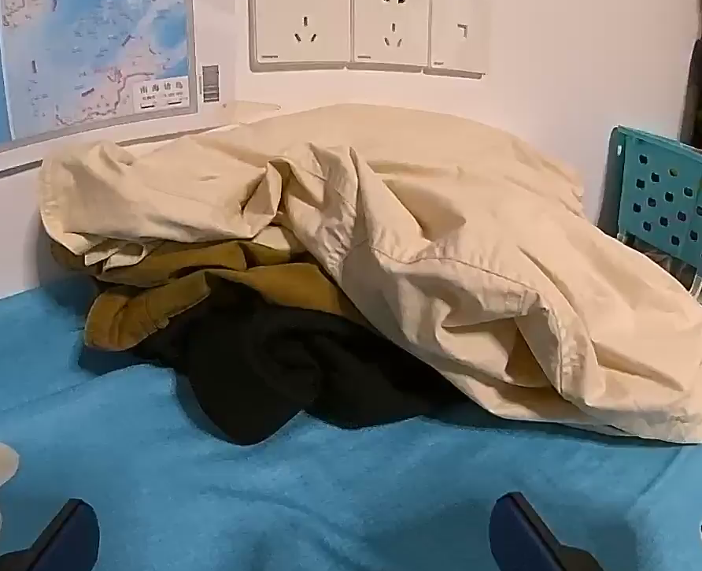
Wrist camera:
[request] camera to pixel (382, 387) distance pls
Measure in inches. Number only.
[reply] 10.9
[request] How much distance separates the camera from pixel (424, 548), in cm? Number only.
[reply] 20.3
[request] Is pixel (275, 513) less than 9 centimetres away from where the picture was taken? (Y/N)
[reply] N
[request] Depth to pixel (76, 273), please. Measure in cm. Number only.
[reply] 32.4
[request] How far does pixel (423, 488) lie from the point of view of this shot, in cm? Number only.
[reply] 23.6
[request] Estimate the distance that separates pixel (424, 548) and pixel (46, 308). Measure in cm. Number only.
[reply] 30.8
